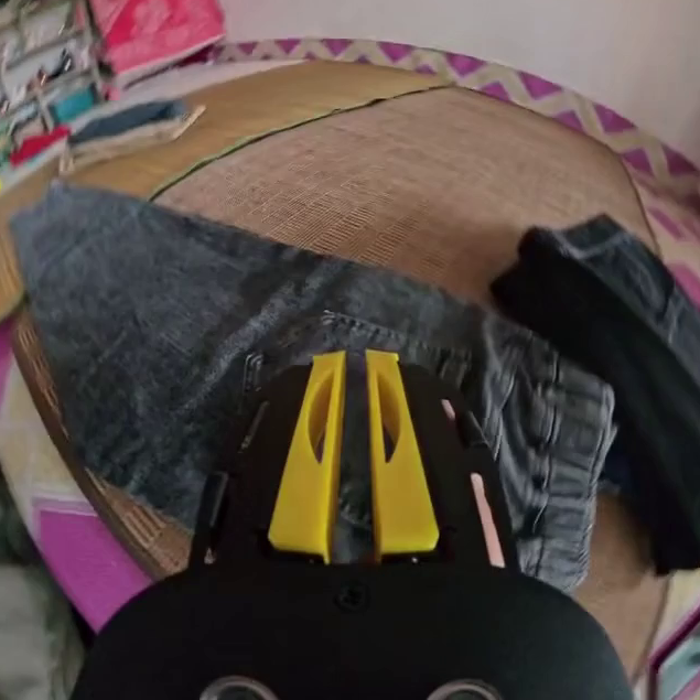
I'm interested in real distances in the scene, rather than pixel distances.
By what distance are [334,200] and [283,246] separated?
0.160 metres

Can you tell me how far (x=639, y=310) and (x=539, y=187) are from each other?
0.493m

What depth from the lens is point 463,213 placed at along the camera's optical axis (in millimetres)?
495

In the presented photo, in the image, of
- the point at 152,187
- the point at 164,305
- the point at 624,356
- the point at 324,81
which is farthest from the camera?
the point at 324,81

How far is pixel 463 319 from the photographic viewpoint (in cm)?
31.8

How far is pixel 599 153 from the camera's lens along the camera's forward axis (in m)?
0.887

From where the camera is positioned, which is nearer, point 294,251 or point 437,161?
point 294,251

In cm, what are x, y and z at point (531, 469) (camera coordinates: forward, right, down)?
(22.5, 15.2, 9.9)

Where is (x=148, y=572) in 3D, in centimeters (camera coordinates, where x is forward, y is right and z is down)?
(21.3, -19.2, 20.6)

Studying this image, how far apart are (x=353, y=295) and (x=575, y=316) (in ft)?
0.794

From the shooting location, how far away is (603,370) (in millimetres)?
247

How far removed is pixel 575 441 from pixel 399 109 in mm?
1045

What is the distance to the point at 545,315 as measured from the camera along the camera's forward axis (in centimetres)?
30.8

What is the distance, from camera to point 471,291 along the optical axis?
38.9 cm

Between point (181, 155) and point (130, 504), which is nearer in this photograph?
point (130, 504)

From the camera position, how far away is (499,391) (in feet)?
0.855

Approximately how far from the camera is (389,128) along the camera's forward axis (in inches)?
28.10

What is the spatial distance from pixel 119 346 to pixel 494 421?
415 mm

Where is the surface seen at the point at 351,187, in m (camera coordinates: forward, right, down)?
(0.520, 0.000, -0.289)

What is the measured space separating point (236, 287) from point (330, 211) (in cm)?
21.3

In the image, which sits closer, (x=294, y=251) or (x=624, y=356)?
(x=624, y=356)

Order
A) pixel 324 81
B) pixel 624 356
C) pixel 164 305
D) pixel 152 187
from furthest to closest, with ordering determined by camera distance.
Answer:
pixel 324 81, pixel 152 187, pixel 164 305, pixel 624 356

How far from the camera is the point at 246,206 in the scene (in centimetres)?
48.1
